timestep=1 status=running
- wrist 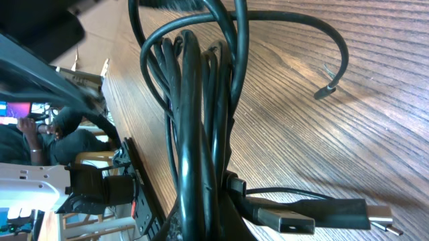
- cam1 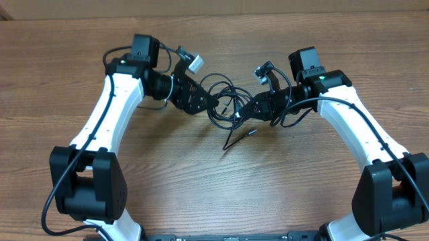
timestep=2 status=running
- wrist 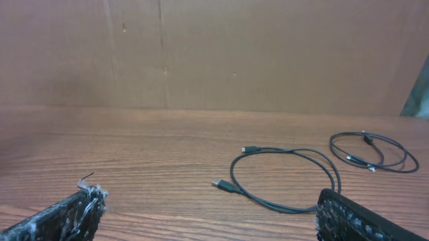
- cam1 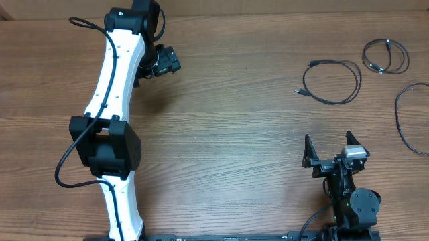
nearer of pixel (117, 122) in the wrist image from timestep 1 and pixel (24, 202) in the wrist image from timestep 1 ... Pixel (24, 202) in the wrist image from timestep 1.
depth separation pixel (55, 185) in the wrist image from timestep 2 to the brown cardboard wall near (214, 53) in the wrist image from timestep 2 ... 222 mm.
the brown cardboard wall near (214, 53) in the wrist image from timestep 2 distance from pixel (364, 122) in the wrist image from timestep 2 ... 435 mm.
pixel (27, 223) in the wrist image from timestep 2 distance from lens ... 61 mm.
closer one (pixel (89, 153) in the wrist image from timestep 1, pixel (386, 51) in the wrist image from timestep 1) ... Pixel (386, 51) in the wrist image from timestep 1.
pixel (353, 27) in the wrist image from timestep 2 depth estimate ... 530 mm.
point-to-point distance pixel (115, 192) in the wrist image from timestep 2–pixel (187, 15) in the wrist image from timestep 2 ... 437 mm.
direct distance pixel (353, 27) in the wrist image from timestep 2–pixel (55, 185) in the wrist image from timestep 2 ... 714 mm.
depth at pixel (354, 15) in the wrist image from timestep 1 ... 213 mm.
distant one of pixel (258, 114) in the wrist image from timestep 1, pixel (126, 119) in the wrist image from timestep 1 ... Pixel (126, 119) in the wrist image from timestep 1.
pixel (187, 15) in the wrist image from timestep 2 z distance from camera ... 544 mm.
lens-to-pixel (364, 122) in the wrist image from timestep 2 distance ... 566 mm.
